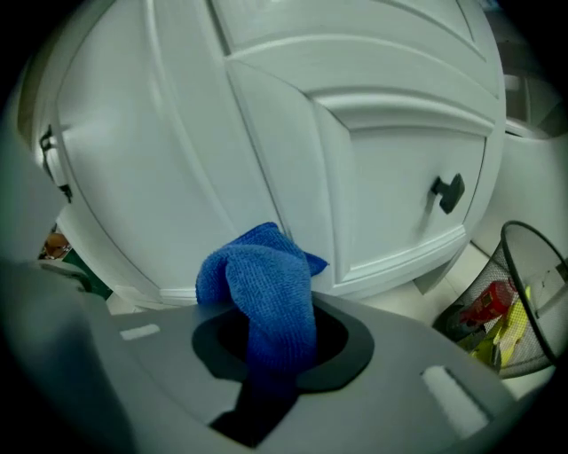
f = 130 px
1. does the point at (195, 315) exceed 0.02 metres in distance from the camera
yep
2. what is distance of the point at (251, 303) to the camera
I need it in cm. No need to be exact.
approximately 6 centimetres
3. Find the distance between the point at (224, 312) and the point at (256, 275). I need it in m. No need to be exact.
approximately 0.03 metres
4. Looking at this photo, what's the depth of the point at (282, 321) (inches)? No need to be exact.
approximately 2 inches
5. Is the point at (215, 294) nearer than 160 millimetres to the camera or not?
yep
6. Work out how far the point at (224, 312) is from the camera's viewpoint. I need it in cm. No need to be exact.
approximately 6 centimetres
